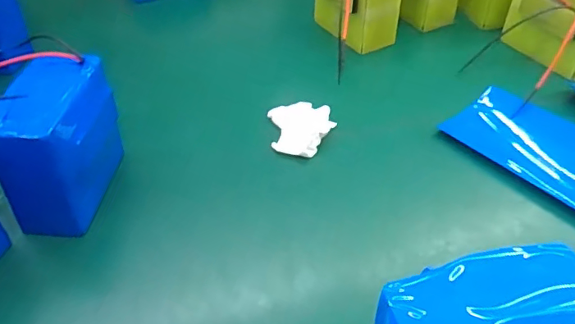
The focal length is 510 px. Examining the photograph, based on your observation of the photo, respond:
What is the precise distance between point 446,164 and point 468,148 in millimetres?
37

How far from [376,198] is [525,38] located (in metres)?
0.380

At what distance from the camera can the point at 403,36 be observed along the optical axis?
0.852m

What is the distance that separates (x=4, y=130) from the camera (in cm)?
46.8

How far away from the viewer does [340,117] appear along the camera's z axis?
2.286 ft

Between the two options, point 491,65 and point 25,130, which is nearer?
point 25,130

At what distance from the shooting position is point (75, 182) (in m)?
0.523

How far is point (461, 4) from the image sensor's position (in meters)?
0.880

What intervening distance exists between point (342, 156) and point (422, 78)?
0.693 ft

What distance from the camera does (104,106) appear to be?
0.541m

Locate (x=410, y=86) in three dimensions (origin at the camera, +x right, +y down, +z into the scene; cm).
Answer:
(18.2, -11.3, 75.5)

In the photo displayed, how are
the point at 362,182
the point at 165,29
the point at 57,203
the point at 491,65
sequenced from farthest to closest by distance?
the point at 165,29 → the point at 491,65 → the point at 362,182 → the point at 57,203

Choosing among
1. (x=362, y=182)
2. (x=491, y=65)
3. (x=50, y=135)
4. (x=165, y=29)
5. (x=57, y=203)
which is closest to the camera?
(x=50, y=135)

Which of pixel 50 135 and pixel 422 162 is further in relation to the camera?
pixel 422 162

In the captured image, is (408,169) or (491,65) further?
(491,65)

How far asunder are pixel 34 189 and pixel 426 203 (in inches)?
17.44

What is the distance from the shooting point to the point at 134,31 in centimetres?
96.2

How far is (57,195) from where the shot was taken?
20.07 inches

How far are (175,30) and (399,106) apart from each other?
0.490 meters

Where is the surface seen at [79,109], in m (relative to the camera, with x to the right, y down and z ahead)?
(-0.207, -0.053, 0.497)

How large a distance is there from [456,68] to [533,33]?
0.413ft

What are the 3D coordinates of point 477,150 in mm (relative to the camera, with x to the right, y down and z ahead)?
(243, -16, 659)

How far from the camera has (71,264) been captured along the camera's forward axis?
530 mm
